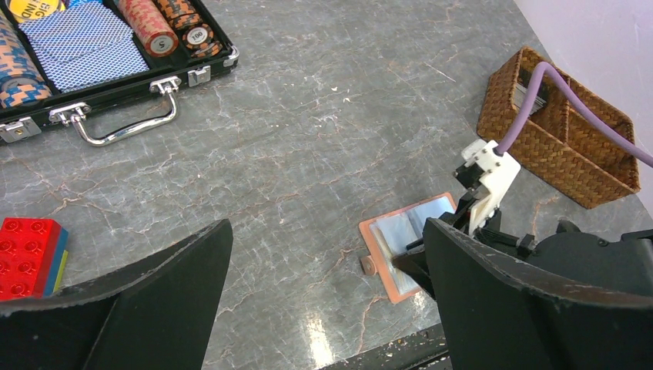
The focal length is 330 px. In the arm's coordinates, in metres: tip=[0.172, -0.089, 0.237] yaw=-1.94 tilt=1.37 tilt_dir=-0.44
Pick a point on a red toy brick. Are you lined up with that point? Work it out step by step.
Red toy brick: pixel (27, 247)
Spot straight below the gripper: (257, 300)
Offset right in the image ~ -0.188 m
Offset up in the image ~ 0.025 m
Image right, in the arm's axes = (cos(yaw), sin(yaw)) = (cos(-1.94), sin(-1.94)) = (-0.361, -0.933)
Image up, in the arm's axes = (-sin(yaw), cos(yaw)) = (0.933, -0.361)
Move = offset right * image right + offset up * image up = -0.188 * (-0.361, -0.933) + 0.025 * (0.933, -0.361) = (0.091, 0.166) m
New position = tip + move = (0.172, -0.089) + (0.091, 0.166) = (0.263, 0.077) m
Distance to move = sqrt(0.091**2 + 0.166**2) = 0.189 m
Lined up (within 0.02 m)? 0.189 >= 0.02, so no
